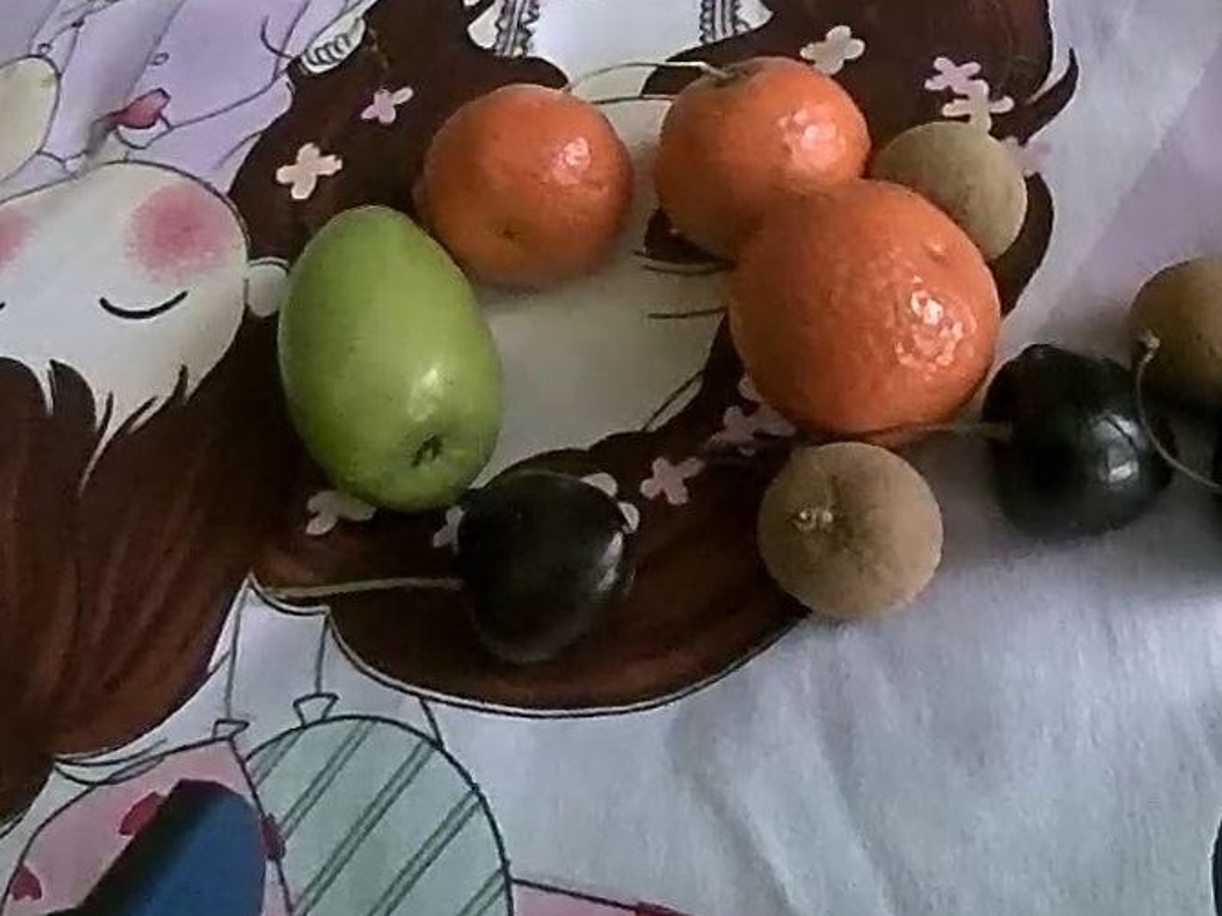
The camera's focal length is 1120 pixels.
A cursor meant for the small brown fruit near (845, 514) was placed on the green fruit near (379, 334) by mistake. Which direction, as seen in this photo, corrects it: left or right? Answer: right
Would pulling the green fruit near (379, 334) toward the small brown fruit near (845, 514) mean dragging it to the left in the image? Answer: no
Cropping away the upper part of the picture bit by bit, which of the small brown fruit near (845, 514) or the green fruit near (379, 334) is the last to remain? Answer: the small brown fruit
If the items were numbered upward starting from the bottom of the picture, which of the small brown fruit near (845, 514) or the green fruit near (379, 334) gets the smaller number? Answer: the small brown fruit
